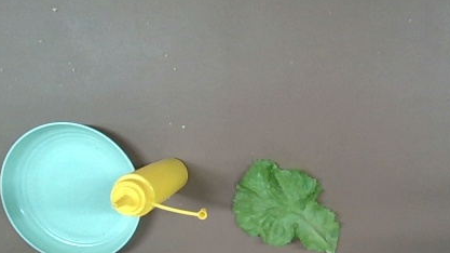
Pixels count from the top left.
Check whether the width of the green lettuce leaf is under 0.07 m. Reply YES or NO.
NO
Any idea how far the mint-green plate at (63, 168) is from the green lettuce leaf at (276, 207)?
0.304 m
